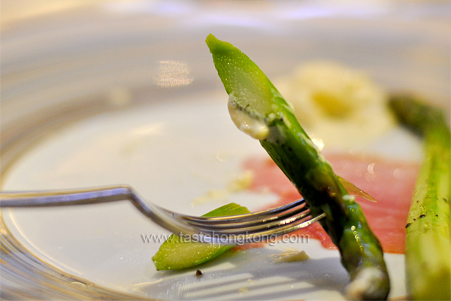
**Question:** From where the camera stands, is pixel (277, 144) or pixel (338, 156) closer?
**Answer:** pixel (277, 144)

**Question:** Report the depth value at the white sauce drizzle at (246, 122). [meters] Leave out the unit.
**Answer:** 0.192

**Question:** So is pixel (437, 229) further from the camera than 0.36 meters, would you say?
**Answer:** no

**Question:** Distance between pixel (193, 190) and the white sauce drizzle at (246, 122) please
[meters] Leave out the unit.
**Answer:** 0.067

